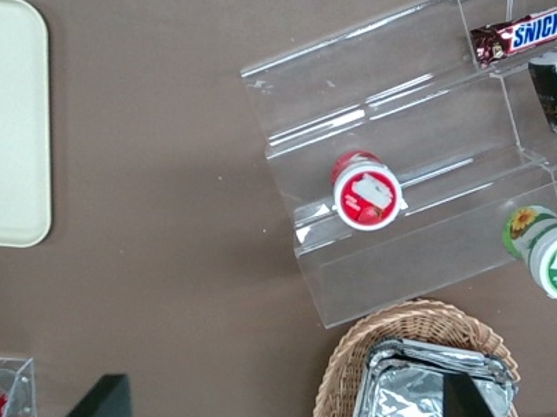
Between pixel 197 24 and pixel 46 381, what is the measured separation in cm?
44.2

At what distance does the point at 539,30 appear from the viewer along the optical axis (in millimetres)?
463

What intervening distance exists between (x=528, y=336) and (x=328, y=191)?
11.37 inches

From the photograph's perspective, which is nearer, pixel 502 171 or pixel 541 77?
pixel 541 77

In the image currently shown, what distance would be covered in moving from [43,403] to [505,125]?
60.8 centimetres

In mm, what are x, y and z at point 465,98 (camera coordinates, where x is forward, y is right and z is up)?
(543, 191, 113)

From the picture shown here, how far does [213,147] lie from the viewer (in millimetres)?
577

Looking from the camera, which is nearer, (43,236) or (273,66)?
(273,66)

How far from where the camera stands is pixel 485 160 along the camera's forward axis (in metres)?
0.56

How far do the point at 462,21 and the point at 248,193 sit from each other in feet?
0.92

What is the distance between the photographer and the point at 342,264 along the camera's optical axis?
49.3 cm

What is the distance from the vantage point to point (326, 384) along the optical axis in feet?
1.94

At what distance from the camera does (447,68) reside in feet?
1.75

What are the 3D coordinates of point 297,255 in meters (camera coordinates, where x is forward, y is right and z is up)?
(0.581, 0.020, -0.049)

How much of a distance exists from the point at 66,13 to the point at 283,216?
0.29 metres

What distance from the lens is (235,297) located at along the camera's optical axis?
0.62 m

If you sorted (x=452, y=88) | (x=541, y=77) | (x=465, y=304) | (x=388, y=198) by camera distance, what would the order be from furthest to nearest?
(x=465, y=304), (x=452, y=88), (x=541, y=77), (x=388, y=198)

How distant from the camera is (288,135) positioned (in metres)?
0.56

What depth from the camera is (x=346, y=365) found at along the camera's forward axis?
606 millimetres

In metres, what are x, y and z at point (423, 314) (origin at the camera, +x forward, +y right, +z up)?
(0.586, 0.158, -0.115)

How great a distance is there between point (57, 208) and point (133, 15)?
0.716 feet

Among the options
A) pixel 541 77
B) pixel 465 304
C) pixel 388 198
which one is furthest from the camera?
pixel 465 304

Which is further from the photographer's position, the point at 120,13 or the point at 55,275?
the point at 55,275
